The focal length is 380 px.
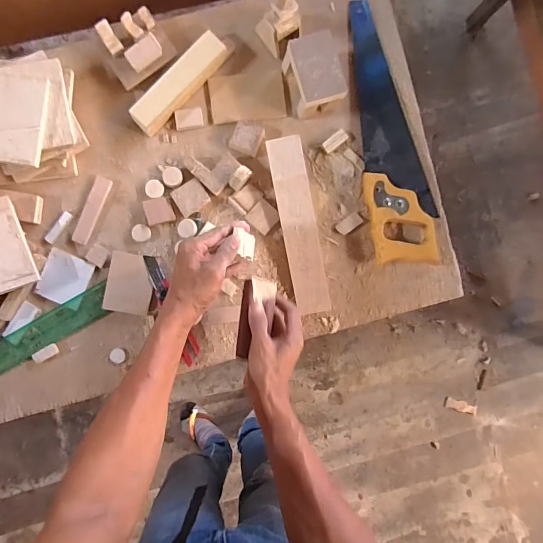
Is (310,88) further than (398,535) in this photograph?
No

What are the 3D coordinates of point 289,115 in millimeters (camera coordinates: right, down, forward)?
(26, -237, 614)

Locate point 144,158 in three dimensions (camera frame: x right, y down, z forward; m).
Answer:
(-0.196, -0.171, 0.593)

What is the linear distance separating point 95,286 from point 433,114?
4.285ft

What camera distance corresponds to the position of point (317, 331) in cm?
58.9

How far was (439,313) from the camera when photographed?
1.415 metres

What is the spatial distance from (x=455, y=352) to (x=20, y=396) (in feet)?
4.335

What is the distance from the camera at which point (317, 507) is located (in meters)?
0.386

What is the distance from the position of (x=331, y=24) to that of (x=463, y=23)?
111.5cm

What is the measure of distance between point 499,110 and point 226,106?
130.6cm

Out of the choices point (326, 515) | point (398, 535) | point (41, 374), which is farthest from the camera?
point (398, 535)

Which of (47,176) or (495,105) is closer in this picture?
(47,176)

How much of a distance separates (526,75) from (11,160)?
1.502 meters

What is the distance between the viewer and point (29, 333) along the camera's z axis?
0.546m

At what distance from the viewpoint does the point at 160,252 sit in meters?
0.578

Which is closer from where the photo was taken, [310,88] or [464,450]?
[310,88]

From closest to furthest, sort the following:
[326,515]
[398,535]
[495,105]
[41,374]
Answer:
1. [326,515]
2. [41,374]
3. [398,535]
4. [495,105]

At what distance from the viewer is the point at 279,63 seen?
608 mm

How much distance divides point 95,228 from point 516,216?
1.399 meters

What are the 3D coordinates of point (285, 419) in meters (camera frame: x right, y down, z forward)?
(0.016, 0.174, 0.432)

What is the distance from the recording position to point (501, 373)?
1.374 metres

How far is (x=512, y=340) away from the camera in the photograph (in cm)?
139.1

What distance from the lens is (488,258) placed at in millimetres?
1458
